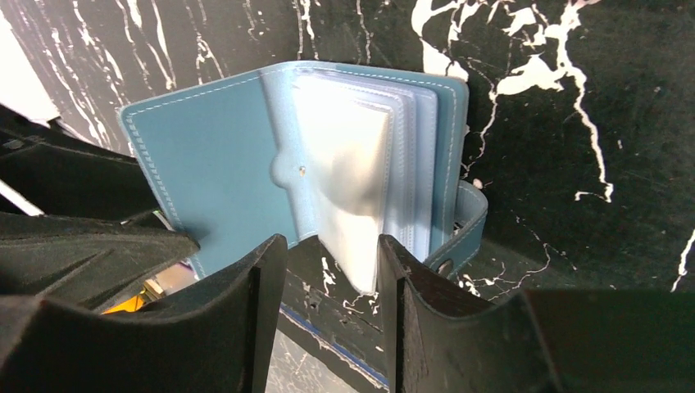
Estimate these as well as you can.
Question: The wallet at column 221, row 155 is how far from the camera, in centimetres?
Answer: 16.3 cm

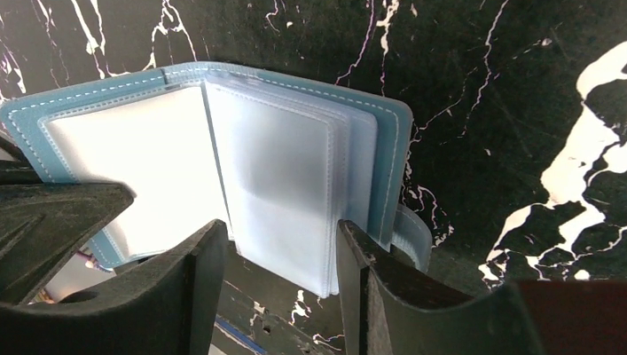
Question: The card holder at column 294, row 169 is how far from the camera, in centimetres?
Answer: 14.7 cm

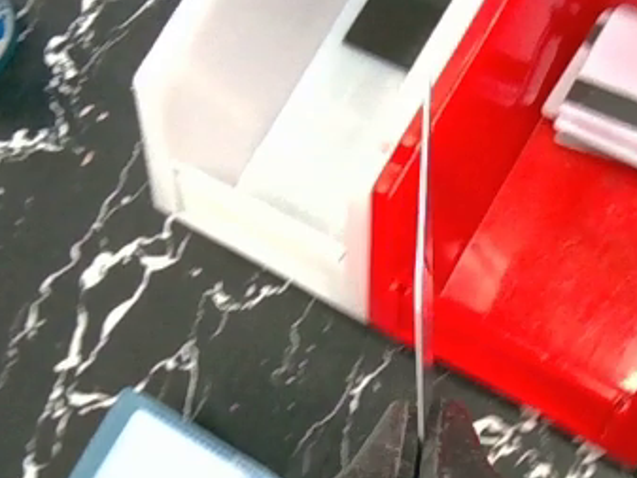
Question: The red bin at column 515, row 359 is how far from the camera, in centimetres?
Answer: 28.7 cm

